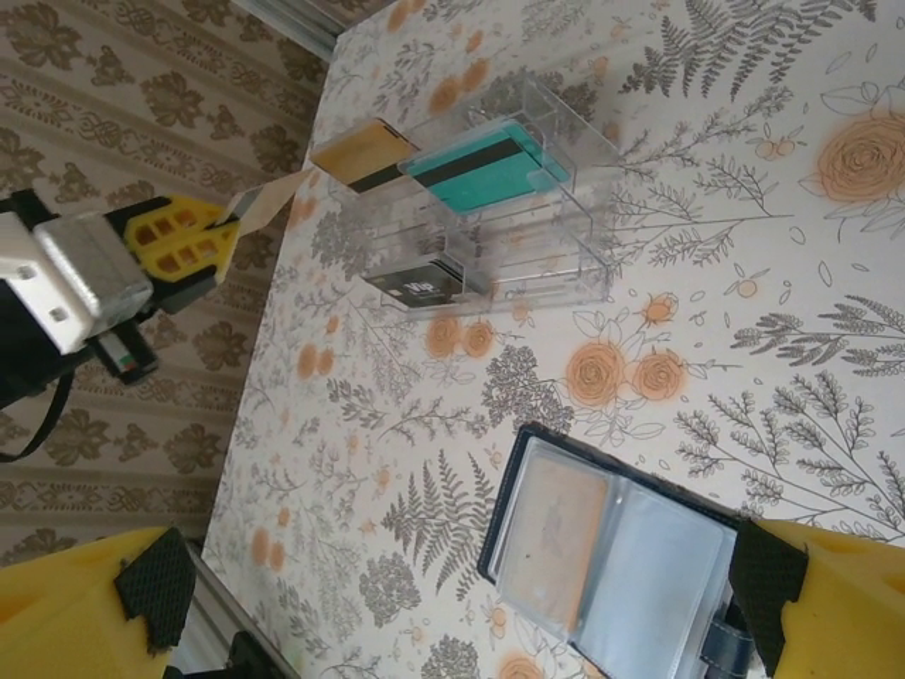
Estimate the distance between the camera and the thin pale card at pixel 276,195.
It's roughly 13.5 inches from the lens.

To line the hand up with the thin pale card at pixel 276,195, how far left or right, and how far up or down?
I'd say 4.4 inches left and 0.3 inches up.

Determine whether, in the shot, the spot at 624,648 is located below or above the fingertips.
The spot at 624,648 appears below the fingertips in the shot.

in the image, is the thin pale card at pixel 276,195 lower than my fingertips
No.

